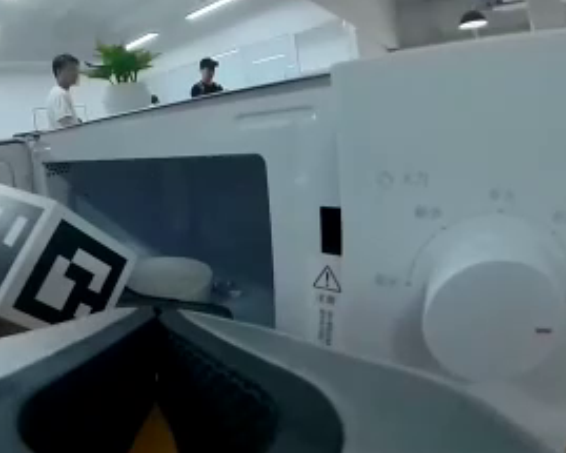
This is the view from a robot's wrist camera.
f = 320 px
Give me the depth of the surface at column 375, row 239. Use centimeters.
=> 11.2 centimeters
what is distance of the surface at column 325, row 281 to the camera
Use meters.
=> 0.163 meters
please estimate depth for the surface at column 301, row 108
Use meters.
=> 0.138 meters
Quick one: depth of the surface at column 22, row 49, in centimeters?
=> 341.4 centimeters
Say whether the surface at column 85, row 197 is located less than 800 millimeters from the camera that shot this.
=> yes
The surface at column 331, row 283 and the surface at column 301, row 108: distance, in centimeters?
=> 8.3 centimeters
